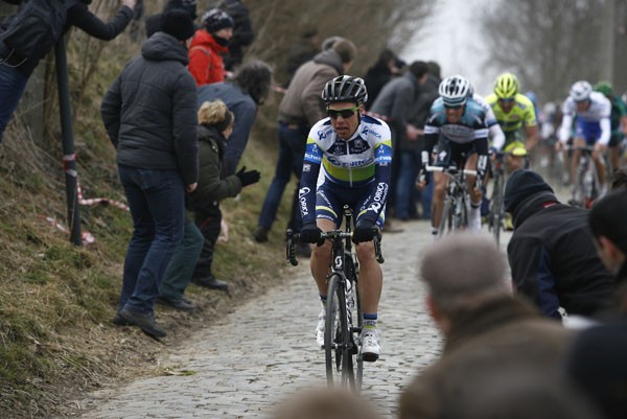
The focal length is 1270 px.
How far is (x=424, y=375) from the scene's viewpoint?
3.64 m

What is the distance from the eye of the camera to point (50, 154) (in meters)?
12.7

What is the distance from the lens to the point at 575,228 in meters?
6.16

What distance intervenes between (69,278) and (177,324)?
1.03 m

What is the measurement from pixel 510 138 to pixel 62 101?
7139 mm

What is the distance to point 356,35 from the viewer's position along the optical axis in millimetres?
24812

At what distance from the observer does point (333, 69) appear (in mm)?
14625

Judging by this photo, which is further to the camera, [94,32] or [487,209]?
[487,209]

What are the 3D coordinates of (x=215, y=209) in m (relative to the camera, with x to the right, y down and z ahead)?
(-0.92, 0.00, 11.95)

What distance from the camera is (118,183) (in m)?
13.5

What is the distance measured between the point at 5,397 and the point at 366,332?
229cm

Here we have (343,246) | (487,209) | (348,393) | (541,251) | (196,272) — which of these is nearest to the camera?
(348,393)

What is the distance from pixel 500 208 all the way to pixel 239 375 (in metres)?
7.82

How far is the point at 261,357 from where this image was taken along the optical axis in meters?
9.40

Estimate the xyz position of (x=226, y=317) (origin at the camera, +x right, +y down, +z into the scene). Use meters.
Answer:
(-0.79, 0.97, 11.42)

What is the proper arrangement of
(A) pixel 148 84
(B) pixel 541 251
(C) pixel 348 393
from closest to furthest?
(C) pixel 348 393 → (B) pixel 541 251 → (A) pixel 148 84

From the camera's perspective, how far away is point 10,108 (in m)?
9.77

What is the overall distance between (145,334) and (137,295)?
1.17ft

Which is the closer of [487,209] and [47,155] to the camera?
[47,155]

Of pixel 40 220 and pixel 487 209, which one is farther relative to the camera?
pixel 487 209

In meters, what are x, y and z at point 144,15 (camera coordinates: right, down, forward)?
(-2.22, -2.56, 16.64)

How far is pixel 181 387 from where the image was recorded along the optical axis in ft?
27.5

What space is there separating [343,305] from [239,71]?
18.9 ft
